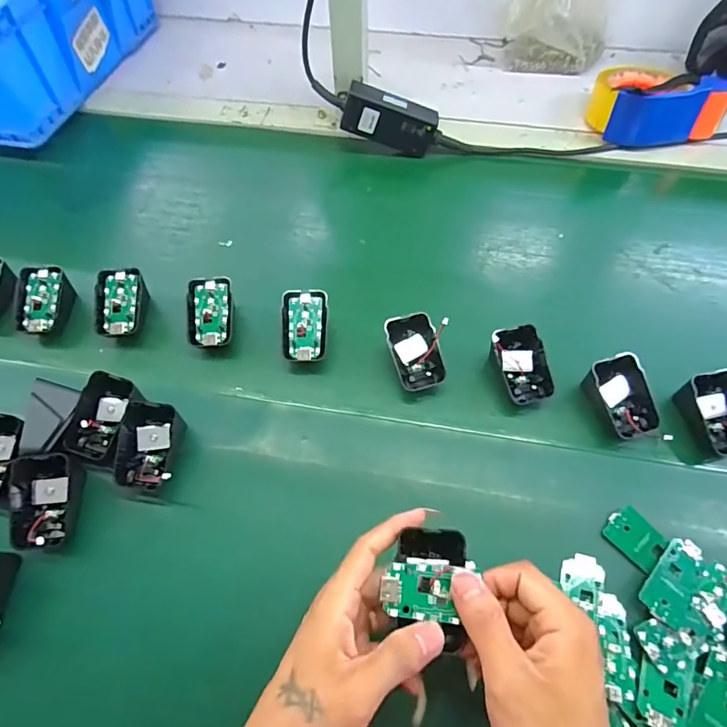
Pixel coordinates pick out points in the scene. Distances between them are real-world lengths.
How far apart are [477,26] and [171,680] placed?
96.1 cm

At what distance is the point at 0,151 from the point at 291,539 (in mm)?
702

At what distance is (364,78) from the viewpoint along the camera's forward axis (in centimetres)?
58.1

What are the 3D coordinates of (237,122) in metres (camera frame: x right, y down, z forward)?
(-0.176, -0.338, 0.651)

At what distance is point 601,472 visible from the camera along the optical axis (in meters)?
0.39

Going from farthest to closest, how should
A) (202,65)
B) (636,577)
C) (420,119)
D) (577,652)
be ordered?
(202,65), (420,119), (636,577), (577,652)

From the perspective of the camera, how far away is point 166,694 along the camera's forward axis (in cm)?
33.7

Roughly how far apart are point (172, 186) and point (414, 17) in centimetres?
53.9

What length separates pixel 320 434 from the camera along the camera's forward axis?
1.343ft

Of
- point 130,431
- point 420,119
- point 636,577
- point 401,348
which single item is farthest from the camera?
point 420,119

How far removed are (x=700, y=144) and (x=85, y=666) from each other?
86.5 centimetres

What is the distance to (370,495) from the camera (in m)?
0.39

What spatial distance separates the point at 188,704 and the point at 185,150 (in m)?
0.62

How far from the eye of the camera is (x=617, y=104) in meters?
0.57

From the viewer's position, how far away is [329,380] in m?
0.45

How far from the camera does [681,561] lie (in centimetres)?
34.8

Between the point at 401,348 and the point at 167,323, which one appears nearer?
the point at 401,348

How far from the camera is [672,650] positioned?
0.32m

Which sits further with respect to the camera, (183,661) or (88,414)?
(88,414)

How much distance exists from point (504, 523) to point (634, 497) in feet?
0.36

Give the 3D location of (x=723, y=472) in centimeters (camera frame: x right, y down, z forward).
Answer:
(30.5, 9.2, 39.3)

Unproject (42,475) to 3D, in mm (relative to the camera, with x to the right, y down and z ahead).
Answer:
(-249, 87, 361)

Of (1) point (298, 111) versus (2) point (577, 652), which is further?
(1) point (298, 111)
